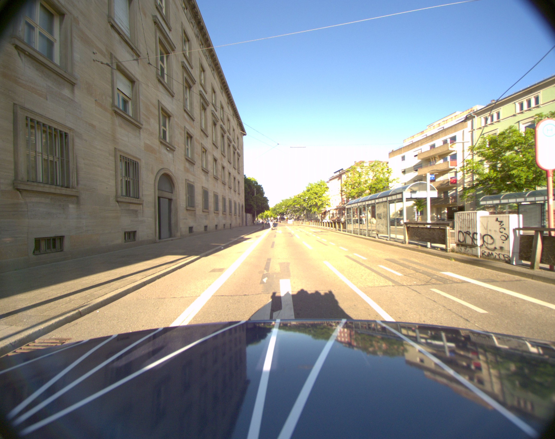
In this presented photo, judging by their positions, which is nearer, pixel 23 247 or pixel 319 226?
pixel 23 247

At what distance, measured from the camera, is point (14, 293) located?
4.33 metres

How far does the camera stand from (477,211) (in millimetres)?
27742

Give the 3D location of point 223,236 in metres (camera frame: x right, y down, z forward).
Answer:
(-5.18, 1.38, 18.15)

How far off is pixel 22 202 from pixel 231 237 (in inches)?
487

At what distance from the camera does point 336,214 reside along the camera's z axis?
66.0m

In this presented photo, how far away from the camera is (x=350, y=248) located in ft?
33.5

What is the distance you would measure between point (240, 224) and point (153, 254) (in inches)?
1082

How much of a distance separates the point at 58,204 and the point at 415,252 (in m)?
13.3

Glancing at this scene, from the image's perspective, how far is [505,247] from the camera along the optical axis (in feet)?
17.4

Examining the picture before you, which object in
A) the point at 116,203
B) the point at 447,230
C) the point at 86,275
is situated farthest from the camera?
the point at 116,203

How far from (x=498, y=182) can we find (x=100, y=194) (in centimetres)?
3380

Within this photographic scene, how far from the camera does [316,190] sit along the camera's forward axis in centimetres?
6427

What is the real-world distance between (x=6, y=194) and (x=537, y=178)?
3611 cm

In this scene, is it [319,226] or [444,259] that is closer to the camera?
[444,259]

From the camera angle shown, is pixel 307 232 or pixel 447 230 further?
pixel 307 232

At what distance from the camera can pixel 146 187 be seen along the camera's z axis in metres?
11.0

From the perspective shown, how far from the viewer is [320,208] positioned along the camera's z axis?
6522 cm

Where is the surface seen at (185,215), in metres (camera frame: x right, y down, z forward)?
(-7.32, -0.47, 15.29)

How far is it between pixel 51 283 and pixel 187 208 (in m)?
11.0

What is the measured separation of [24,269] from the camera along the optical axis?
5.67 m

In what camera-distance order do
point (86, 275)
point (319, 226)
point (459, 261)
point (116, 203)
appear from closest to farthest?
1. point (86, 275)
2. point (459, 261)
3. point (116, 203)
4. point (319, 226)

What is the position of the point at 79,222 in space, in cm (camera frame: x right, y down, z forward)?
(-742, 4, 727)
